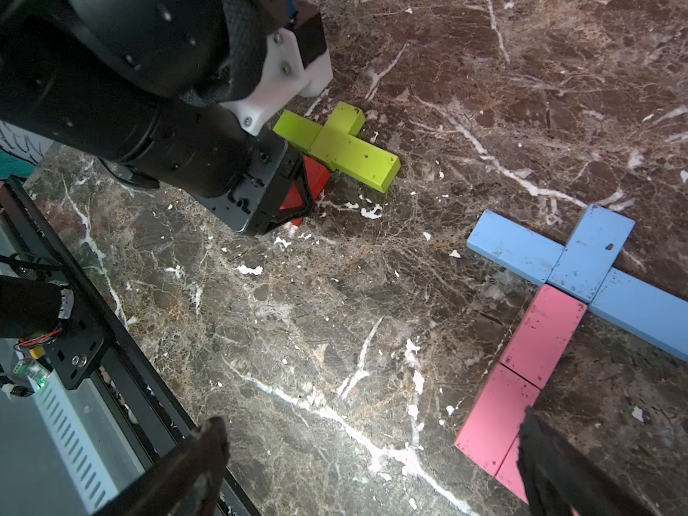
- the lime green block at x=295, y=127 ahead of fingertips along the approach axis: 27 centimeters
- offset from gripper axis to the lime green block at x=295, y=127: left 8 centimeters; up 7 centimeters
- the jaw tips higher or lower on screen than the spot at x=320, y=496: higher
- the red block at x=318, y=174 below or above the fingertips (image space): above
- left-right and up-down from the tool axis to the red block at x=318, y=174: left 5 centimeters; up 3 centimeters
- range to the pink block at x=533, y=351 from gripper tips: 15 centimeters
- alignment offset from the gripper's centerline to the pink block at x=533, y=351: right 11 centimeters; down 5 centimeters
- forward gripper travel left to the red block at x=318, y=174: 23 centimeters
